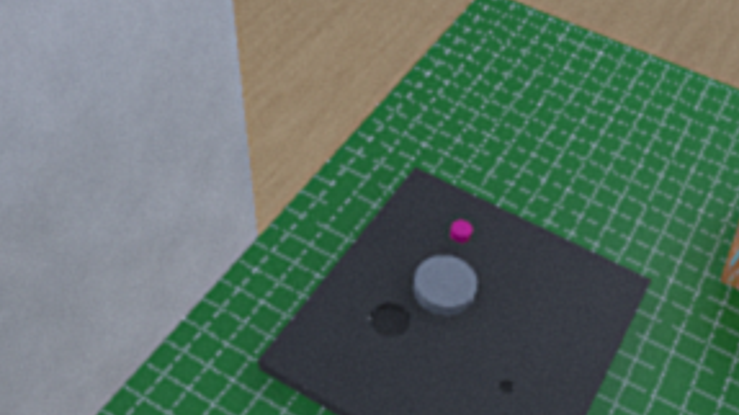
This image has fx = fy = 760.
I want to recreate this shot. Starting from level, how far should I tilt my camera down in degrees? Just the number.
49
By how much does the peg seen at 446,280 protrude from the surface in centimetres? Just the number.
1.1
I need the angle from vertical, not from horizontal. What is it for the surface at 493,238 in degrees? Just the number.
90
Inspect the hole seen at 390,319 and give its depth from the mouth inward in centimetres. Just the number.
0.7
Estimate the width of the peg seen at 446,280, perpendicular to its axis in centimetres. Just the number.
4.3
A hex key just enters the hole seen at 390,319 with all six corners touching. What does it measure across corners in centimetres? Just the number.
2.8
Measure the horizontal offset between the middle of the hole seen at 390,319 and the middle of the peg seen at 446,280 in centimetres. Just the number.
4.7
